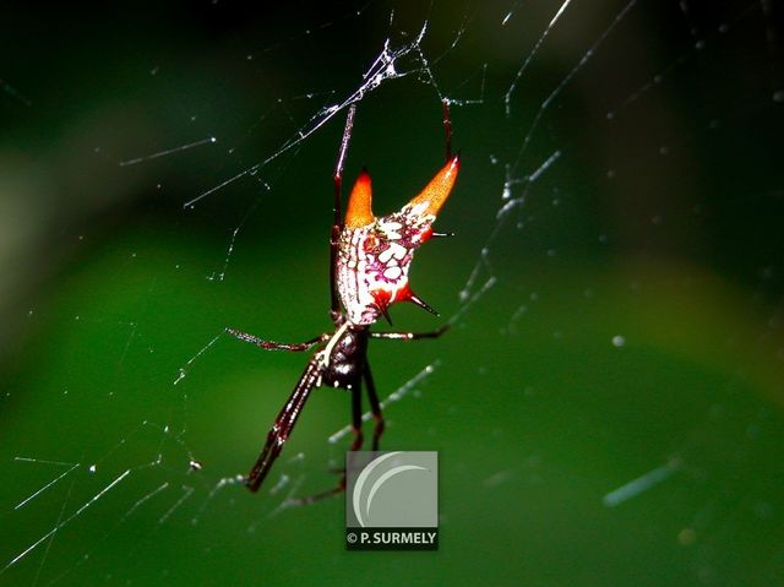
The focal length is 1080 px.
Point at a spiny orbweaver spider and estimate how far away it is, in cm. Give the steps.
Pixel: (359, 299)
Opposite edges: (256, 490), (444, 104)
Apparent size = √((444 − 256)² + (490 − 104)²) = 429 px
Real size ≈ 2.8 cm
Depth = focal length × real size ÷ apparent size = 1080 × 2.8 ÷ 429 = 7.0 cm
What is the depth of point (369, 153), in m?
0.095
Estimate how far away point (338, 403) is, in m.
0.089
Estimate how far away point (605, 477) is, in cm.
9.0
